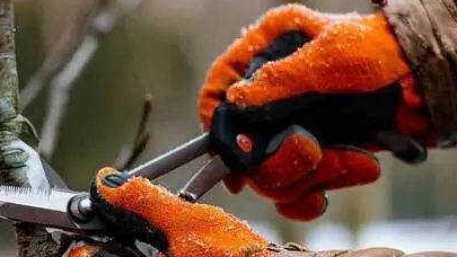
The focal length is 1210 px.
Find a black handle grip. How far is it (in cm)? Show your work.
Position in the image: (309, 118)
Opposite edges: (212, 118), (424, 150)
Span in pixels = √((424 - 212)² + (150 - 118)²) = 214 px
True span ≈ 15.0 cm
Distance = focal length × true span / span in pixels = 1210 × 15.0 / 214 = 84.8 cm
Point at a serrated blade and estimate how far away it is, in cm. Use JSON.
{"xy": [19, 203], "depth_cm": 64.8}
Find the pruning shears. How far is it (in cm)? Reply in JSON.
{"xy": [222, 144], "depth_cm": 79.4}
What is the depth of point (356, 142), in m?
0.878
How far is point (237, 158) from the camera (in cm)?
79.8
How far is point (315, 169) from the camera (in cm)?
85.9
